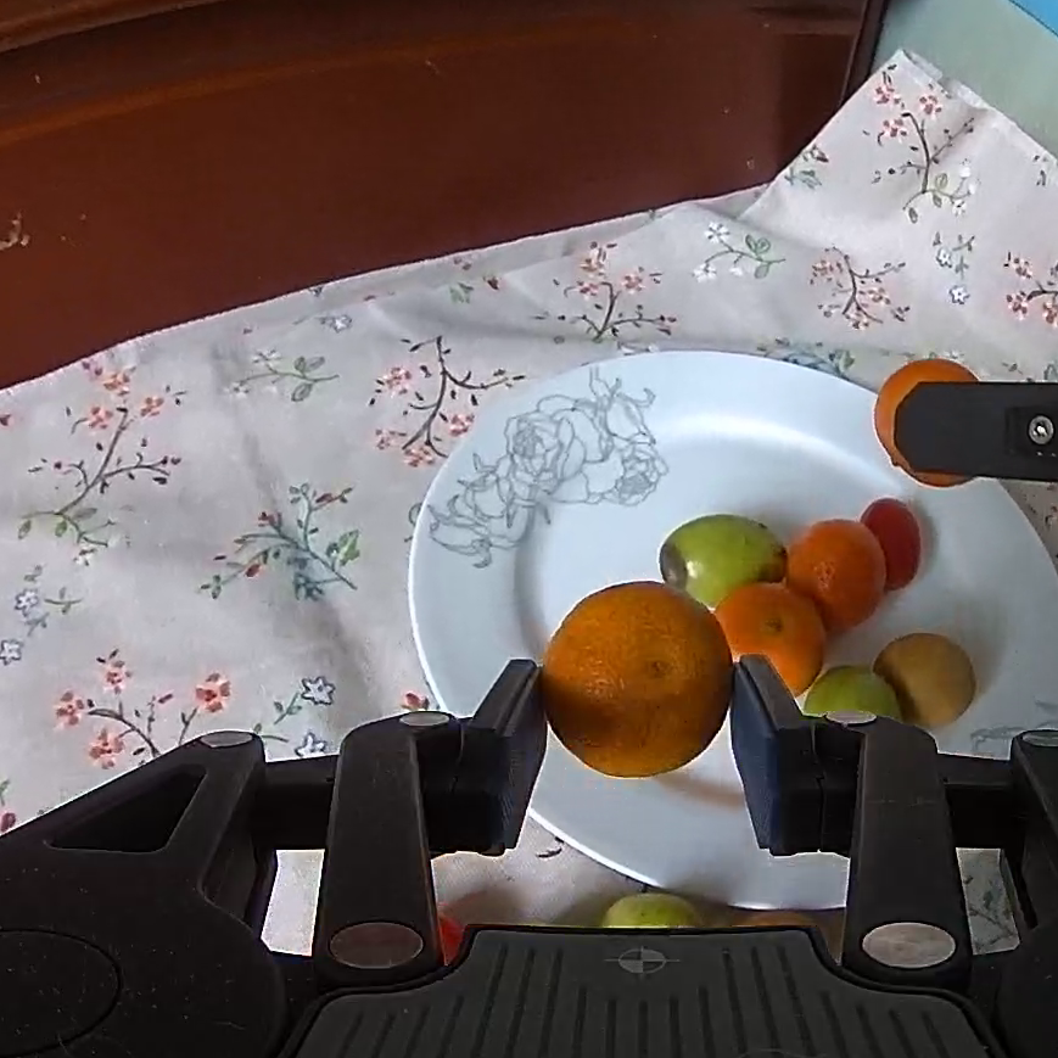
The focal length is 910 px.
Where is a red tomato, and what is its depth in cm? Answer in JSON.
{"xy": [893, 538], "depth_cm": 27.6}
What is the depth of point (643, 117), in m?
0.365
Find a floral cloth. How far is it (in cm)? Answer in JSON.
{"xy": [33, 535], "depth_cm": 24.7}
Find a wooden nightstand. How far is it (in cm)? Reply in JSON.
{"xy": [352, 106], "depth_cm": 29.1}
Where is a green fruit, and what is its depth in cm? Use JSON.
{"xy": [649, 907], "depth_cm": 18.3}
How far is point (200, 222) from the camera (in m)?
0.288
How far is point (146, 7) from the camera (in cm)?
21.4
